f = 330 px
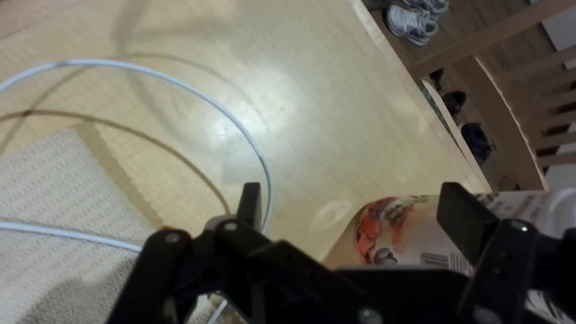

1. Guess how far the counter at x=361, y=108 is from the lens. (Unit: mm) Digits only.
281
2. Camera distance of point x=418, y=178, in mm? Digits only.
300
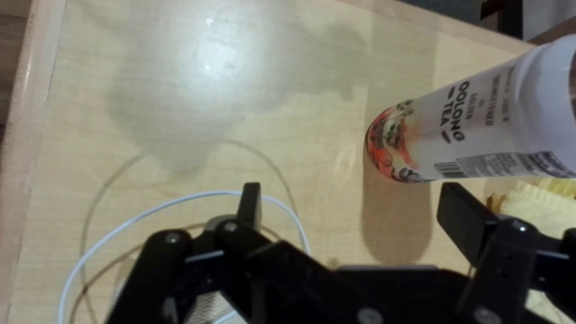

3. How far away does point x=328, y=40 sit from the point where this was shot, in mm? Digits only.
278
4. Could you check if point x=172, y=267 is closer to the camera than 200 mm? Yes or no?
Yes
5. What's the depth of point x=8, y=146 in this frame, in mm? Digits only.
203
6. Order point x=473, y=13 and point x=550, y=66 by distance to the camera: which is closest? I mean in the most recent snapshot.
point x=550, y=66
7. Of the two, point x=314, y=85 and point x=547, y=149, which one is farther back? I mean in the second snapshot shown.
point x=314, y=85
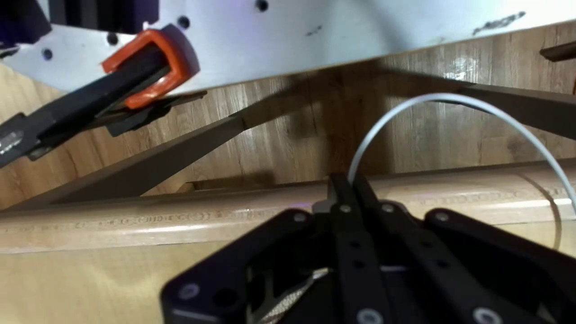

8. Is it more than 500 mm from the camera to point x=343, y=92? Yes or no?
Yes
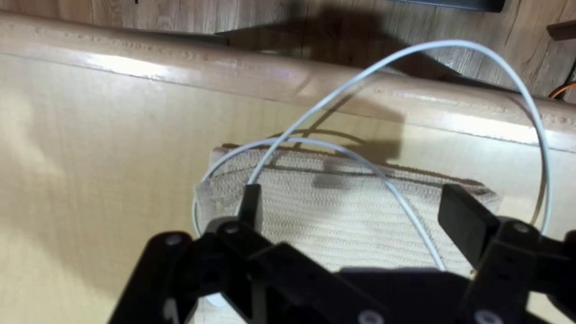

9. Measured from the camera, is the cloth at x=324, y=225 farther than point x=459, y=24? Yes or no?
No
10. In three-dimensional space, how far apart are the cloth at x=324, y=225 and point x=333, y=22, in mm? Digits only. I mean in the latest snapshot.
870
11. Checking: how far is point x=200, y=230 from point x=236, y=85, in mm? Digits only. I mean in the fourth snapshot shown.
100
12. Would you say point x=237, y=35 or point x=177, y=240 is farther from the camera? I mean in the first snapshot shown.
point x=237, y=35
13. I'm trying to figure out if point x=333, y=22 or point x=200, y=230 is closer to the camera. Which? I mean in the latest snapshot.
point x=200, y=230
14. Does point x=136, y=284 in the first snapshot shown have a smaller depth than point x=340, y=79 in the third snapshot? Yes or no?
Yes
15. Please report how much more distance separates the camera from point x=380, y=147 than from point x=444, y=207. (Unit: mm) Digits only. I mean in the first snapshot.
131
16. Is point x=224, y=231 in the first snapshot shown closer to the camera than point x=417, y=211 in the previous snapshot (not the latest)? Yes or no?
Yes
